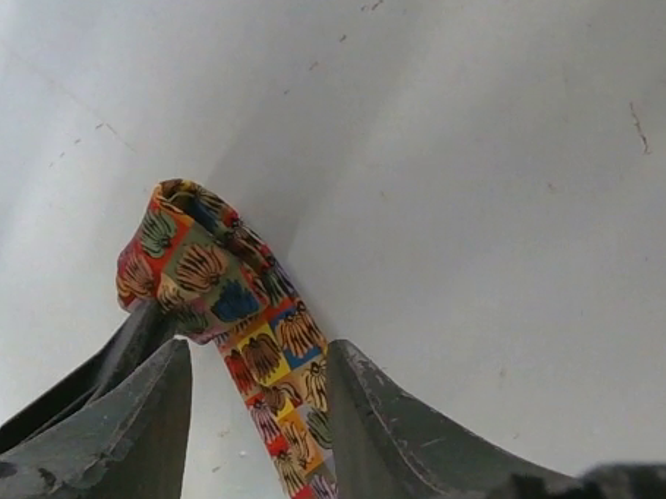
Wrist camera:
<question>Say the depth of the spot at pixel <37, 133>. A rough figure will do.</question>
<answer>34 cm</answer>
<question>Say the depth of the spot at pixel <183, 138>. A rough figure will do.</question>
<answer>28 cm</answer>
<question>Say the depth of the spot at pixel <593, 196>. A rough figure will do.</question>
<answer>19 cm</answer>
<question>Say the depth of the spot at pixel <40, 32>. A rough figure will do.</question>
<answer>33 cm</answer>
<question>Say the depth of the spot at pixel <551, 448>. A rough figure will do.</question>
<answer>20 cm</answer>
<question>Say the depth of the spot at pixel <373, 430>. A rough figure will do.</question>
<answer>9 cm</answer>
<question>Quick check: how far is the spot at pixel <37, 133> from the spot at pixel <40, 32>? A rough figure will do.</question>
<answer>5 cm</answer>
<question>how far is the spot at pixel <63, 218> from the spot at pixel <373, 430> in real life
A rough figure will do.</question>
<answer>29 cm</answer>
